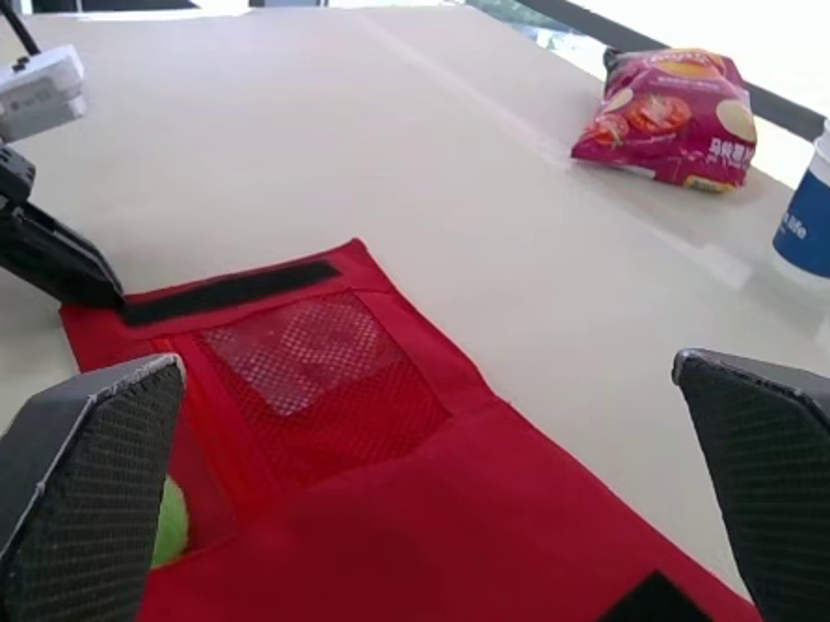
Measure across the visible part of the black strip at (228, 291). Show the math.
True size ≈ 12.4 cm
Edge pixels: (124, 316), (334, 267)
Size in the image = √((334 - 124)² + (316 - 267)²) = 216 px
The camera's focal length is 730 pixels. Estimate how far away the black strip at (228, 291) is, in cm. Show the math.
Depth = focal length × true size / size in the image = 730 × 12.4 / 216 = 41.9 cm
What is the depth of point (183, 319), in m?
0.38
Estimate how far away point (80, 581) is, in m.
0.07
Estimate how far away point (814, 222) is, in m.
0.49
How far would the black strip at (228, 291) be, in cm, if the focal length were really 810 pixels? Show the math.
Depth = focal length × true size / size in the image = 810 × 12.4 / 216 = 46.5 cm
